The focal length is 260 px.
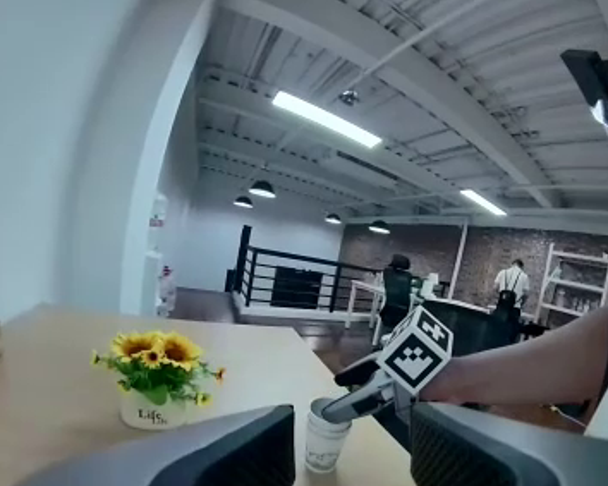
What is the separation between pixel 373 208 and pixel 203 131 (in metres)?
3.500

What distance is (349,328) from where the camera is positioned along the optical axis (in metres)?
3.630

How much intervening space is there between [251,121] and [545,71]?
378.4 cm

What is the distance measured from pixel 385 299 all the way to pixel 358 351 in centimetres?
69.4

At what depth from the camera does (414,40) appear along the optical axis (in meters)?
1.363

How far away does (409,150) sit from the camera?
12.113 feet

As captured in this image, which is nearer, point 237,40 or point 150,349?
point 150,349

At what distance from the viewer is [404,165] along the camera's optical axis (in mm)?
4021

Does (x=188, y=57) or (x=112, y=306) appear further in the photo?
(x=188, y=57)

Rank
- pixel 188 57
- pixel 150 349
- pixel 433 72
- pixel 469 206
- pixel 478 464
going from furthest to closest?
pixel 469 206, pixel 433 72, pixel 188 57, pixel 150 349, pixel 478 464

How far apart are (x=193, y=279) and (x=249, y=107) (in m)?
3.324

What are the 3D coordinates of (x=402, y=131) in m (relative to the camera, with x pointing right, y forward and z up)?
(1.296, 3.253, 1.546)

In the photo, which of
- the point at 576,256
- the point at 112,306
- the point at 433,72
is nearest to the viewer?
the point at 112,306

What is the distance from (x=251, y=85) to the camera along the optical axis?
10.105ft

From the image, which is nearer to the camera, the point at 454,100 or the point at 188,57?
the point at 188,57

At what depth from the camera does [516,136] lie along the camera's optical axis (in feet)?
7.693

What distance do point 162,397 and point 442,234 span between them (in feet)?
16.707

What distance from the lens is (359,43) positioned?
5.388 feet

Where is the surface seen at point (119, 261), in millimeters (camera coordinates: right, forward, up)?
(-870, 1115, -71)

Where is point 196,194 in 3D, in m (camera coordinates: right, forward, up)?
(-2.126, 5.058, 0.966)

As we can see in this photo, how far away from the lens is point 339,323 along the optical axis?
150.85 inches

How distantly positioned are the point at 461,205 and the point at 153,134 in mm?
4930

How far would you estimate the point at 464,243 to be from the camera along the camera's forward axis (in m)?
4.356
